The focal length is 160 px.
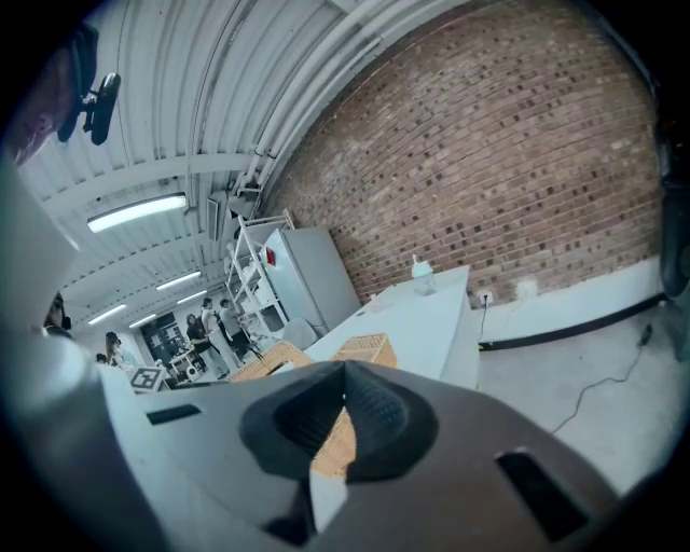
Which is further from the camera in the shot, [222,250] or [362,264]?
[222,250]

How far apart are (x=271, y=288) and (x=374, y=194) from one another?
4.230 feet

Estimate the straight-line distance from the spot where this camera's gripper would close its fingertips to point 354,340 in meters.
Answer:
0.352

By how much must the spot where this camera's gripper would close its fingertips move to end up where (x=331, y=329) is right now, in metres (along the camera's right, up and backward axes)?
(-0.112, -0.366, -1.199)

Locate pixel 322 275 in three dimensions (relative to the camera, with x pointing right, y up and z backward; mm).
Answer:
(-198, 25, -1391)

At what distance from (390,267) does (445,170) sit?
0.834 m

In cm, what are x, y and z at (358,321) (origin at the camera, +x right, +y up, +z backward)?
(6.4, -22.4, -82.5)

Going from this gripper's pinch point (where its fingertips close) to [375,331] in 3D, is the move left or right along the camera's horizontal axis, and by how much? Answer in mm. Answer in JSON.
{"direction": "right", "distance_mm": 127}

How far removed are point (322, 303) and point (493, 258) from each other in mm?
1274

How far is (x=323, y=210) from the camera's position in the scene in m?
1.612

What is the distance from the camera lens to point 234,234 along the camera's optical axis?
1684 millimetres

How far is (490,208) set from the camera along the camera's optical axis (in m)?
0.762

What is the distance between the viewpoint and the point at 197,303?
3.990 metres

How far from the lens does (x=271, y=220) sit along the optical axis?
1789 millimetres

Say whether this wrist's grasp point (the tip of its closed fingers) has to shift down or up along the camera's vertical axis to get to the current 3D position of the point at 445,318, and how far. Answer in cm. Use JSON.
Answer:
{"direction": "down", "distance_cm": 8.0}

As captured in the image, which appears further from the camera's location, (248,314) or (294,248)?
(248,314)

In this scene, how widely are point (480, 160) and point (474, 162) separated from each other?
0.037m

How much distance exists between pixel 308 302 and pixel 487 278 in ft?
4.269

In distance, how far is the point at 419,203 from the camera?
3.391 ft

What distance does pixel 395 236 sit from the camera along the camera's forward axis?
123.9 cm

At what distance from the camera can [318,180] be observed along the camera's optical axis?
1519mm

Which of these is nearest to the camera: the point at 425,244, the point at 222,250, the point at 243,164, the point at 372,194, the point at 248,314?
the point at 425,244

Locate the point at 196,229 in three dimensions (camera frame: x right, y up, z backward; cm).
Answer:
(-280.0, 92.6, -237.1)

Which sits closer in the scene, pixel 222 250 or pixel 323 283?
pixel 323 283

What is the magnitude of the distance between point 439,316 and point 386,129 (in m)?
1.319

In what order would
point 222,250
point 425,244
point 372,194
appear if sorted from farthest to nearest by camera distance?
point 222,250 > point 372,194 > point 425,244

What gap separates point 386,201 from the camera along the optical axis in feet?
3.872
